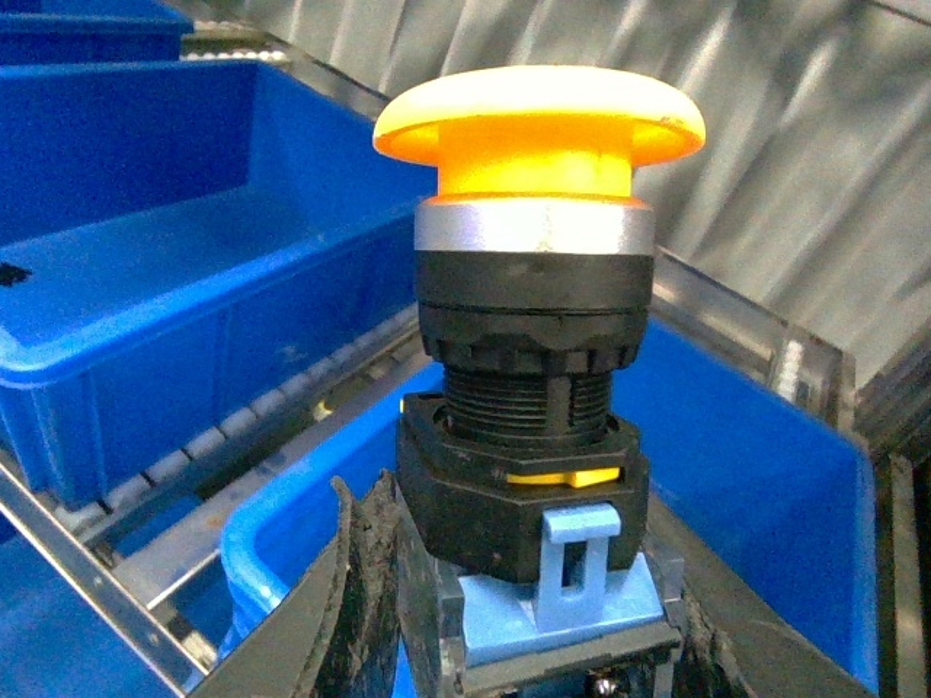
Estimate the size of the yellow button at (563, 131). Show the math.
True span ~ 4.1 cm
Edge pixels: (376, 131), (704, 131)
Span in pixels = 704 - 376 = 328 px
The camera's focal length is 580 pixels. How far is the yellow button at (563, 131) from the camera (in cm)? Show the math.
Distance from the camera = focal length * true span / span in pixels = 580 * 4.1 / 328 = 7.2 cm
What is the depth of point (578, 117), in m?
0.063
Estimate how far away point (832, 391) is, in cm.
102.6
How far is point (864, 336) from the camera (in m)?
1.085
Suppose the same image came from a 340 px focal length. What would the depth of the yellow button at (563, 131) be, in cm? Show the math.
Distance from the camera = focal length * true span / span in pixels = 340 * 4.1 / 328 = 4.2 cm
